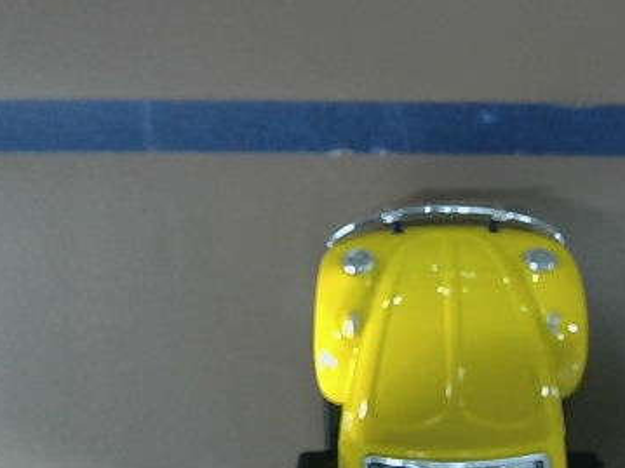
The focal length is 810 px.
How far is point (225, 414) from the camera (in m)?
0.161
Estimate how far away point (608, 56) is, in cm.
15.3
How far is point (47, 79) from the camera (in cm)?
15.2
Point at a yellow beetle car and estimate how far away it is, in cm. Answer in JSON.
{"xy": [451, 322], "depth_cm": 12.9}
